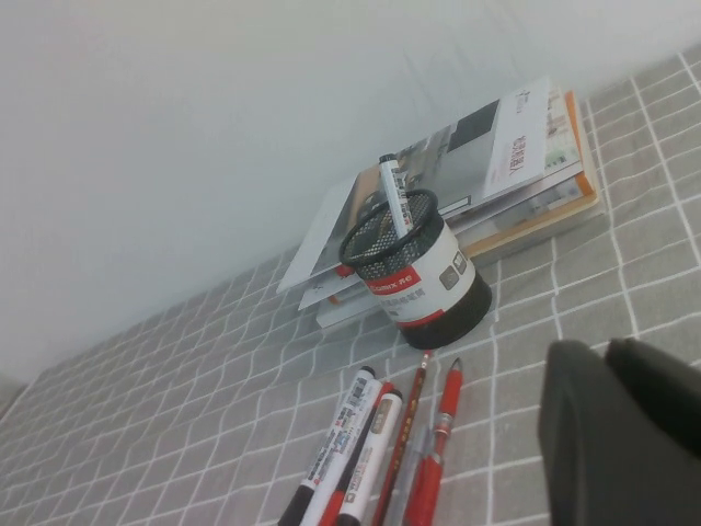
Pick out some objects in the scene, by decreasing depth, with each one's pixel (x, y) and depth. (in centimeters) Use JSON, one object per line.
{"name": "book", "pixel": [330, 315], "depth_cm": 66.2}
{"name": "book", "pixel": [330, 284], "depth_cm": 65.0}
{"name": "book", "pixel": [349, 293], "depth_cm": 64.3}
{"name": "book", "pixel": [497, 149], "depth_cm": 60.7}
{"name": "book", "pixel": [550, 213], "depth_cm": 54.6}
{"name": "white marker", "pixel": [393, 184], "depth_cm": 54.4}
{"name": "book", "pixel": [563, 162], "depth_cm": 53.8}
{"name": "white marker", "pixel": [357, 403], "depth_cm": 51.4}
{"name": "black mesh pen holder", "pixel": [434, 294], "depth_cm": 51.0}
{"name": "white marker", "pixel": [332, 469], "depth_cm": 47.4}
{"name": "white marker", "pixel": [366, 471], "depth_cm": 44.8}
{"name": "brown pencil", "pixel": [395, 462], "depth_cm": 44.5}
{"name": "red pen", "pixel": [334, 504], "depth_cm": 44.4}
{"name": "red pen", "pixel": [421, 506], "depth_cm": 40.0}

